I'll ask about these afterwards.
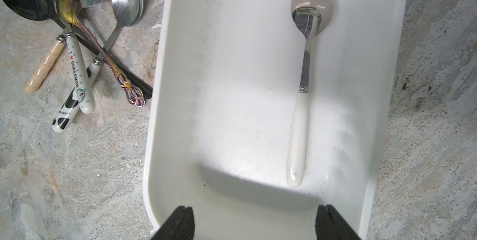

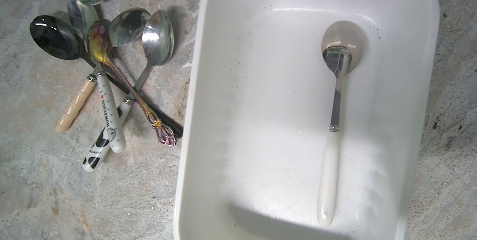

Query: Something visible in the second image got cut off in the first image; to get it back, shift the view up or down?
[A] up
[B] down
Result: [A] up
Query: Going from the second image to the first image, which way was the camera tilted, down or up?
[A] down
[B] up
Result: [A] down
